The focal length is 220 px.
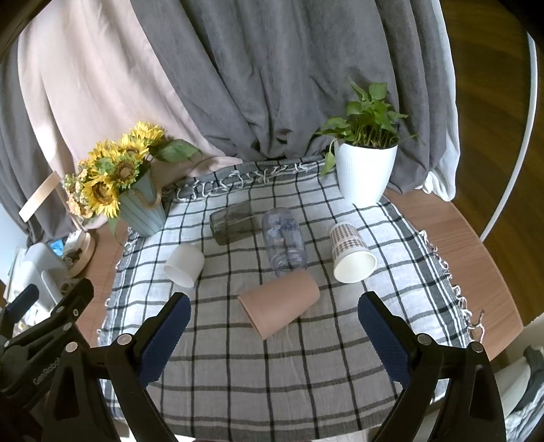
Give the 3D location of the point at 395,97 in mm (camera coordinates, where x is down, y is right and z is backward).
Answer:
(-288, 280, -376)

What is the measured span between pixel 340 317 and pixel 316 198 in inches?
11.76

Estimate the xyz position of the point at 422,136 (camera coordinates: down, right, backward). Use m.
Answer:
(-0.195, 0.335, -0.371)

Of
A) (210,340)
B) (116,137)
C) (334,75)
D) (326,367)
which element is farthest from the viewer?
(116,137)

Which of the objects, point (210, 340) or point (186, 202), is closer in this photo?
point (210, 340)

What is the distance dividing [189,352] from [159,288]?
0.525ft

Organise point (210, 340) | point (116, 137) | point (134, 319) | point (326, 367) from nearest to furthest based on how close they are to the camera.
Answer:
point (326, 367) → point (210, 340) → point (134, 319) → point (116, 137)

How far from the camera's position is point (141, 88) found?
1.252 ft

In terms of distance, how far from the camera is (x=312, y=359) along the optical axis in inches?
10.26

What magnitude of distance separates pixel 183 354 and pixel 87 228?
678 millimetres

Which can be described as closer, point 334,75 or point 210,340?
point 210,340

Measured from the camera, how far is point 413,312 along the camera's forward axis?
0.28m

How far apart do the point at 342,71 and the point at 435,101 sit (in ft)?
0.73

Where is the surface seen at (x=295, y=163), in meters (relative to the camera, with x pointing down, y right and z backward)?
(-0.163, 0.065, -0.590)

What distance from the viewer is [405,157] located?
45.9cm

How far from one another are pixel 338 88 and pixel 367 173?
0.24m

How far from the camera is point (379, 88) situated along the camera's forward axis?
13.73 inches

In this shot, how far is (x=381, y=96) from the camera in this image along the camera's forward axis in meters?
0.35

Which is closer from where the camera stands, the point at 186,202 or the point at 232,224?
the point at 232,224

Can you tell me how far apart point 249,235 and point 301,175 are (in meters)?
0.24

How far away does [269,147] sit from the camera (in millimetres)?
573

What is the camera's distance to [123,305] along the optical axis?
1.192ft

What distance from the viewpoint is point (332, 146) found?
0.44m
